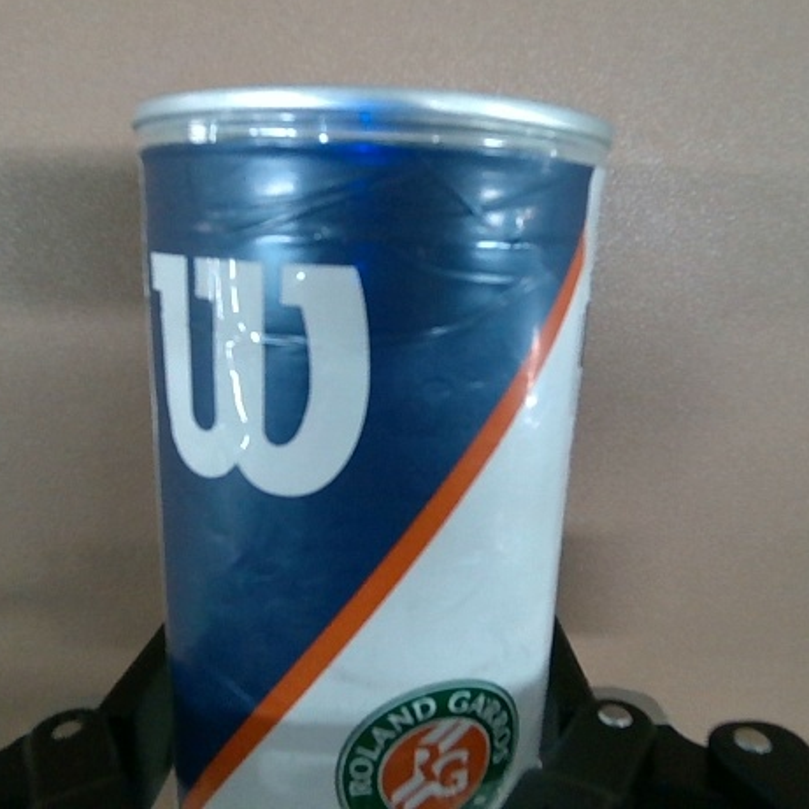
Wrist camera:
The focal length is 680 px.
lateral offset of the can from the gripper fingers? Write numbers in words.
Answer:
Right by six millimetres
To point directly at the can, which way does the arm need to shift in the wrist camera view, upward or downward?
Answer:
Up
